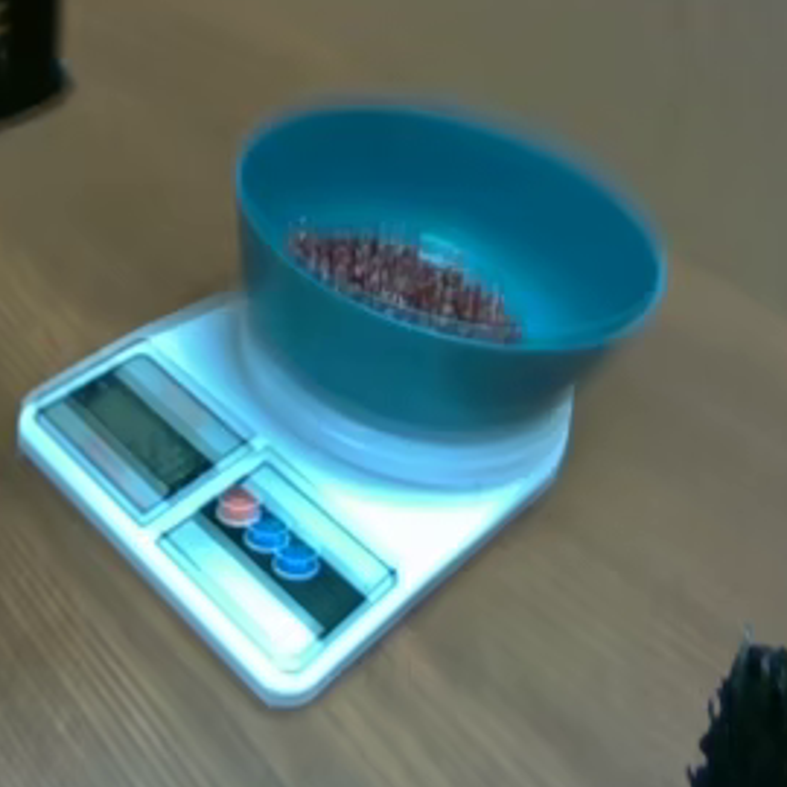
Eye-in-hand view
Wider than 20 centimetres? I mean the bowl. no
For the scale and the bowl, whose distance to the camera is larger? the bowl
